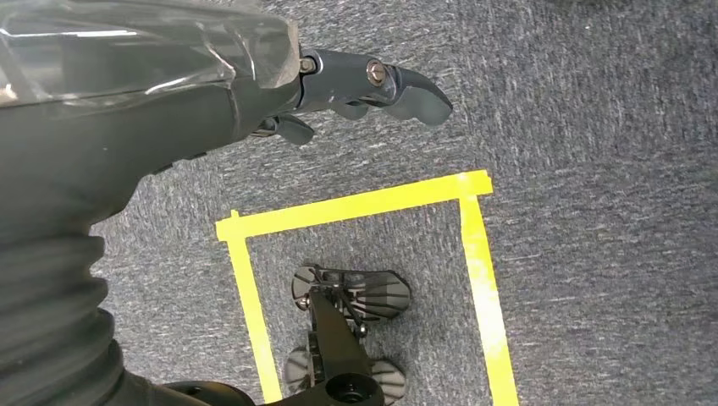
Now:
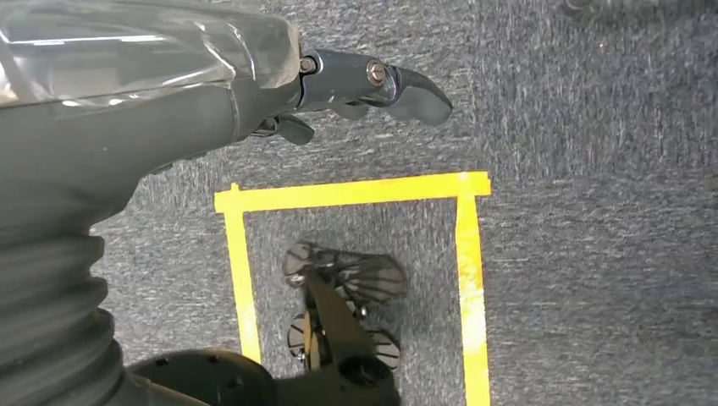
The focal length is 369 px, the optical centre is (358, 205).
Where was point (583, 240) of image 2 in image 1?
[595, 229]
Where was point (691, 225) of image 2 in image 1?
[707, 201]
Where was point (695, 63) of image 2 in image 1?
[688, 33]
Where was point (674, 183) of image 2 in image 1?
[683, 159]
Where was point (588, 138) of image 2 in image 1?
[587, 123]
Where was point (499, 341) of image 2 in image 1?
[520, 342]
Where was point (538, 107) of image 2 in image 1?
[530, 98]
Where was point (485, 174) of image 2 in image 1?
[485, 172]
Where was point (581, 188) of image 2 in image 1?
[585, 175]
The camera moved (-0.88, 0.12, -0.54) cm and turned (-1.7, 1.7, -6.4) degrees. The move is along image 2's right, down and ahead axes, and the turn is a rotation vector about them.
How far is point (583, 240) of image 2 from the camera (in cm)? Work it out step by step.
Same point in image 1: (595, 229)
Lens distortion: small
With the camera's turn undone = (595, 229) rotated by (1.7, -1.7, 6.4) degrees = (576, 243)
Disparity in x = 576 - 583 = -7 px, too small to triangulate
Depth: about 28.3 cm
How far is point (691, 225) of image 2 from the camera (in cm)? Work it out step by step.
Same point in image 1: (707, 201)
Lens distortion: small
With the camera's turn undone = (707, 201) rotated by (1.7, -1.7, 6.4) degrees = (686, 228)
Disparity in x = 686 - 691 = -5 px, too small to triangulate
Depth: about 27.2 cm
